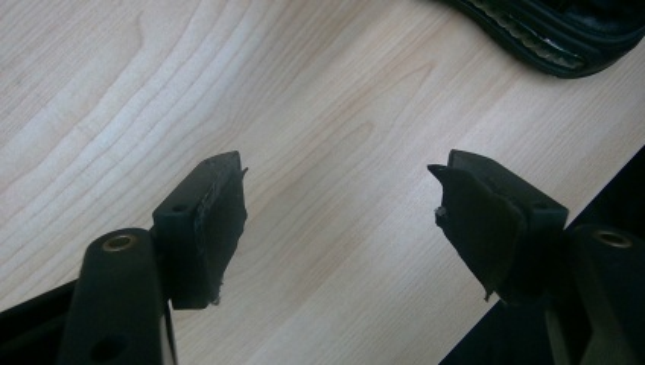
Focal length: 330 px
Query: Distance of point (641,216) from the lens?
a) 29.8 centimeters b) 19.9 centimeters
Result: b
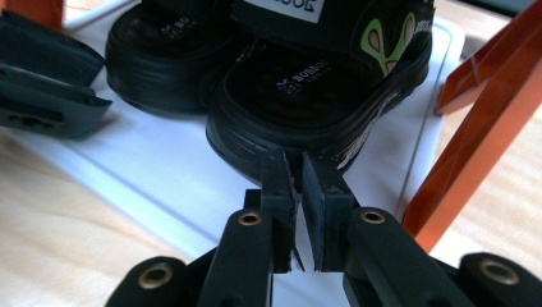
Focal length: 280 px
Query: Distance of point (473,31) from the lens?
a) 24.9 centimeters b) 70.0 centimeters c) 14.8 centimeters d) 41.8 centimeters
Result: a
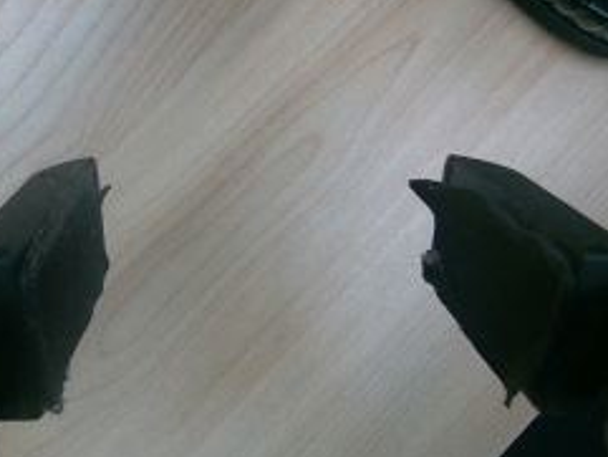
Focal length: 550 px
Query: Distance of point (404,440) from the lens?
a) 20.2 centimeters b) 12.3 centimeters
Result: a
